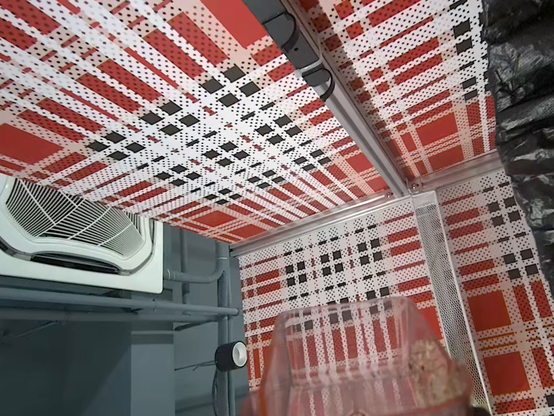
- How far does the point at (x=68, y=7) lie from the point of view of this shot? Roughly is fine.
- Approx. 40 centimetres
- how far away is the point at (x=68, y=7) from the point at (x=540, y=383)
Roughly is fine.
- Approx. 85 centimetres
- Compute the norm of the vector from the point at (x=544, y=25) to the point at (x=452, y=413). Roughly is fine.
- Approx. 18 centimetres
